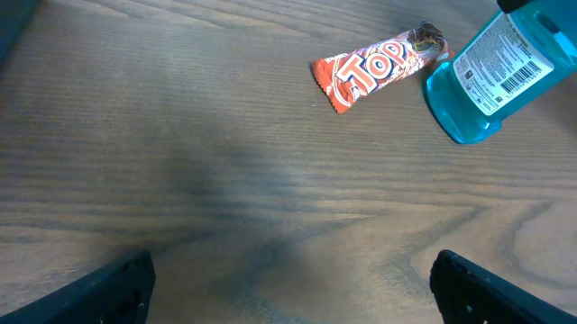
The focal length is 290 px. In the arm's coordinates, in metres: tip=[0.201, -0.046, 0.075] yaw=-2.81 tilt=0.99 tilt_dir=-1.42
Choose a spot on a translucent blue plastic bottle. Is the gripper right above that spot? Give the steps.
Translucent blue plastic bottle: pixel (517, 58)
Going straight down, the gripper lands at: (248, 291)
Error right in the image ≈ 0.169 m
Error up in the image ≈ 0.150 m
Image right, in the arm's axes = (cos(yaw), sin(yaw)) = (cos(-2.81), sin(-2.81)) = (-0.946, -0.326)
Image up, in the arm's axes = (-sin(yaw), cos(yaw)) = (0.326, -0.946)
Move = error right × image right + error up × image up = 0.169 × (-0.946, -0.326) + 0.150 × (0.326, -0.946) = (-0.111, -0.197) m
Goal = tip + move = (0.201, -0.046) + (-0.111, -0.197) = (0.090, -0.243) m
Distance to move = √((-0.111)² + (-0.197)²) = 0.226 m
Lined up (within 0.02 m)? 0.226 ≥ 0.02, so no
